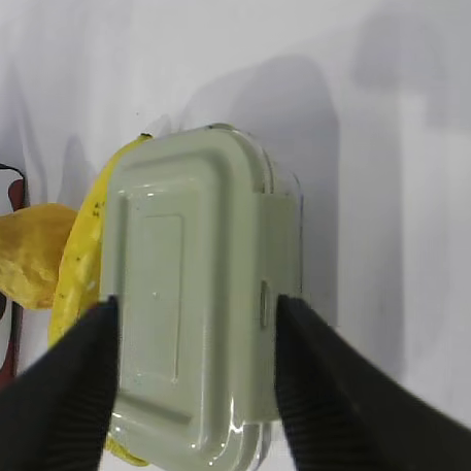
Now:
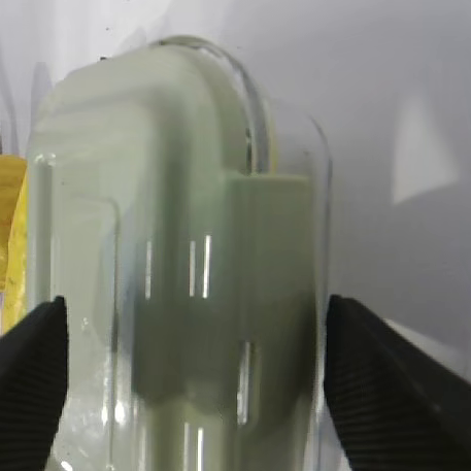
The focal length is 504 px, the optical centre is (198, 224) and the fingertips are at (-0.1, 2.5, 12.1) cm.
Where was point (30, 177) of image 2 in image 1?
[110, 207]
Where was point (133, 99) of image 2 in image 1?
[195, 157]
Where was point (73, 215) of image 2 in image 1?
[147, 227]
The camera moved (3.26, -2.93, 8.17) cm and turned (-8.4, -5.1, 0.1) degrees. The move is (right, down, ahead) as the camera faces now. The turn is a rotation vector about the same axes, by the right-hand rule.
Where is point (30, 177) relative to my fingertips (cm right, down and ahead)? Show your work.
In image 1: (110, 207)
Lens distortion: small
With the camera's turn undone = (110, 207) rotated by (8.4, 5.1, -0.1) degrees = (155, 133)
Disparity in x = 155 − 30 = 125 px
Pixels from centre = 155 − 198 = -43 px
Depth = (focal length × move right − pixels from centre × move ahead) ÷ disparity = (504 × 3.26 − (-43) × 8.17) ÷ 125 = (1643.04 − (-351.31)) ÷ 125 = 1994.35 ÷ 125 = 16.0 cm
Right of the camera = (x − centre x) × depth ÷ focal length = (30 − 198) × 16.0 ÷ 504 = -5.3 cm
Down from the camera = (y − centre y) × depth ÷ focal length = (177 − 224) × 16.0 ÷ 504 = -1.5 cm
From the fingertips = (right, down, depth) − fingertips = (-5.3, -1.5, 16.0) − (-0.1, 2.5, 12.1) = (-5.2, -4.0, 3.9) cm
Between the fingers? no
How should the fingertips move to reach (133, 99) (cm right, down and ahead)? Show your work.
In image 1: (195, 157)
Lens distortion: small
With the camera's turn undone = (195, 157) rotated by (8.4, 5.1, -0.1) degrees = (240, 79)
Disparity in x = 240 − 133 = 107 px
Pixels from centre = 240 − 198 = 42 px
Depth = (focal length × move right − pixels from centre × move ahead) ÷ disparity = (504 × 3.26 − 42 × 8.17) ÷ 107 = (1643.04 − 343.14) ÷ 107 = 1299.9 ÷ 107 = 12.1 cm
Right of the camera = (x − centre x) × depth ÷ focal length = (133 − 198) × 12.1 ÷ 504 = -1.6 cm
Down from the camera = (y − centre y) × depth ÷ focal length = (99 − 224) × 12.1 ÷ 504 = -3.0 cm
From the fingertips = (right, down, depth) − fingertips = (-1.6, -3.0, 12.1) − (-0.1, 2.5, 12.1) = (-1.5, -5.5, 0.0) cm
Between the fingers? no
